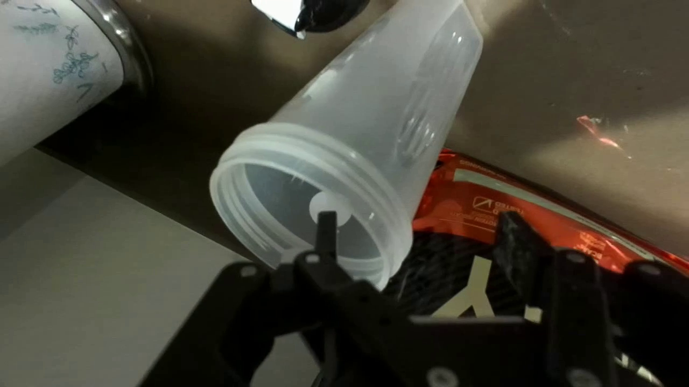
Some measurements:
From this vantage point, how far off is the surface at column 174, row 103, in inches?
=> 19.4 inches.
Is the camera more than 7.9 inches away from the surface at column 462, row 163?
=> Yes.
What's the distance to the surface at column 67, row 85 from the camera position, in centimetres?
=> 39.7 centimetres.
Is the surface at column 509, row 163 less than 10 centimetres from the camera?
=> No.
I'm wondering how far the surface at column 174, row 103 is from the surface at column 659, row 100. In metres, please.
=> 0.481 metres.
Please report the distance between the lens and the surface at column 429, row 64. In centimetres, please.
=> 20.7 centimetres.
